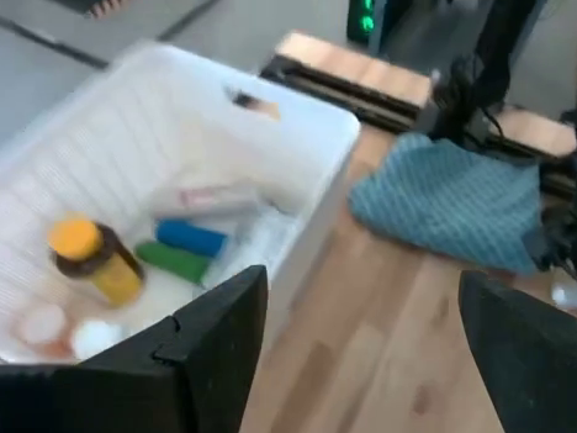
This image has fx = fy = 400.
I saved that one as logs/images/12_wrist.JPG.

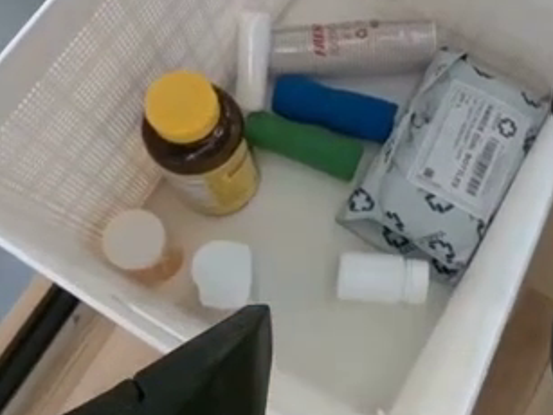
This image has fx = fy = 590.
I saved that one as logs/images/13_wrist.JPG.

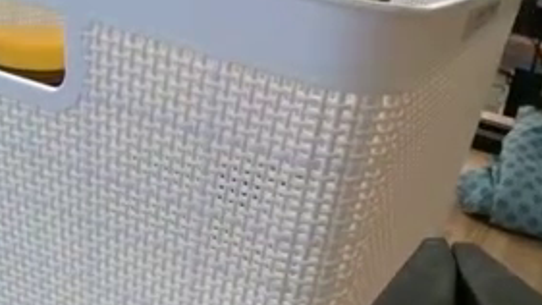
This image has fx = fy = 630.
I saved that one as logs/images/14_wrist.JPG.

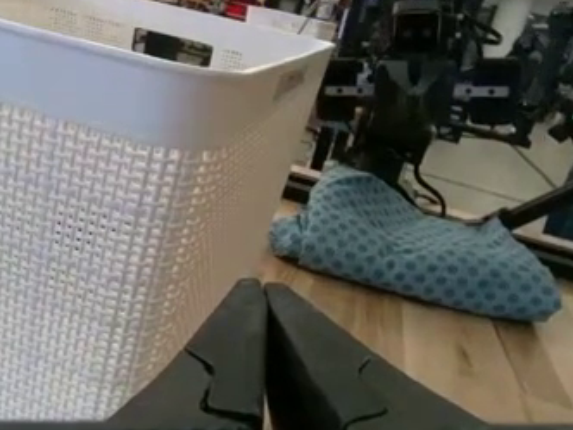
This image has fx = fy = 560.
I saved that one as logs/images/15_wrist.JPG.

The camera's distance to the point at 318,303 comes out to 0.506m.
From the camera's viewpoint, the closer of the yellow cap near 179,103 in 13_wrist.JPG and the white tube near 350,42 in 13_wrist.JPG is the yellow cap.
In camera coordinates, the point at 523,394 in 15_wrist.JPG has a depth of 0.448m.
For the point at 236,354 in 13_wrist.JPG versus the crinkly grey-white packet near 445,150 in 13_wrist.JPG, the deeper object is the crinkly grey-white packet near 445,150 in 13_wrist.JPG.
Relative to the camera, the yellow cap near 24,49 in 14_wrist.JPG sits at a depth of 0.368m.
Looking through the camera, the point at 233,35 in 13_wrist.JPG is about 0.505m away.
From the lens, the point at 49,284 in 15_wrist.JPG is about 0.194m away.
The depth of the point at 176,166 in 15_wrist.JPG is 0.172m.
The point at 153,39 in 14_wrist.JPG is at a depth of 0.190m.
